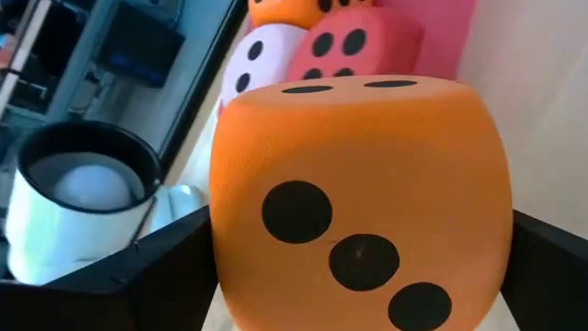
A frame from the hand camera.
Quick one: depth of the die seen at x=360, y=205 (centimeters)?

8

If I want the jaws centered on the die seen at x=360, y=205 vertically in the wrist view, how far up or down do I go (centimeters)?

up 2

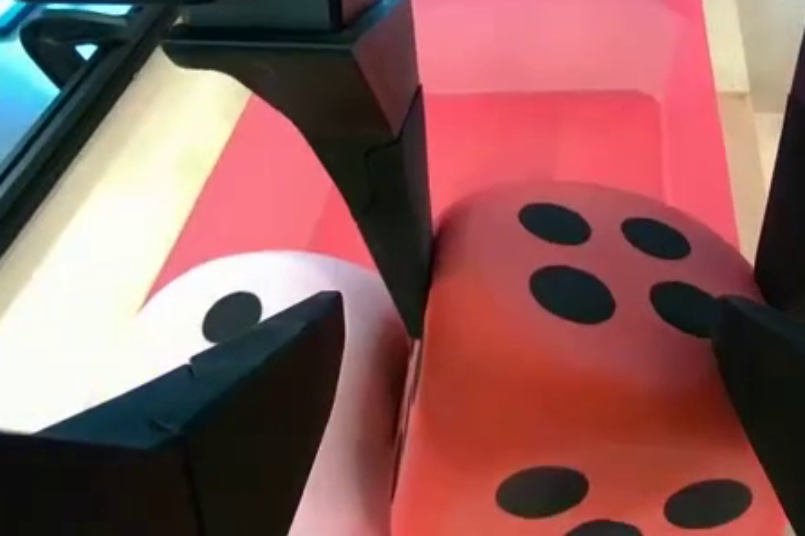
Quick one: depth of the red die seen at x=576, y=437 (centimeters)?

10

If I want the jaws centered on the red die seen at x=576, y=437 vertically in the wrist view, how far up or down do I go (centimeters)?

down 1

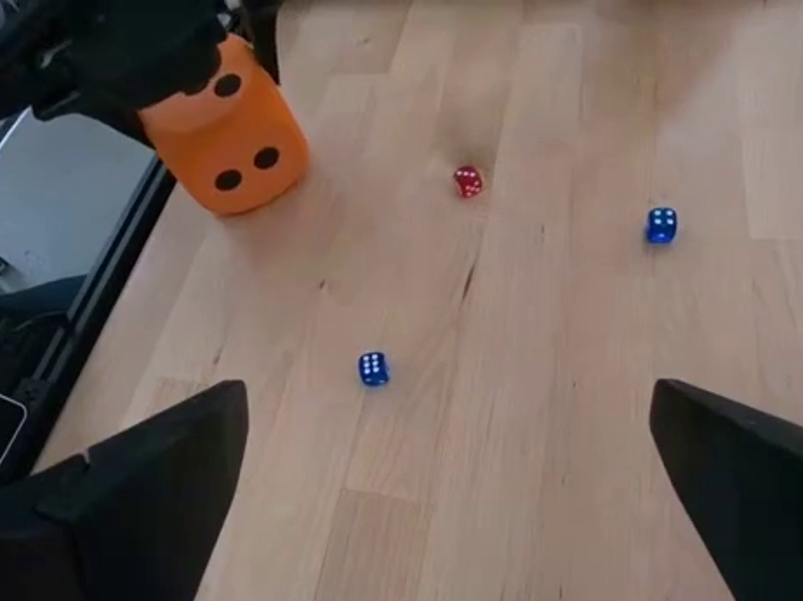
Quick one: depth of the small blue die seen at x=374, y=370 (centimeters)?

29

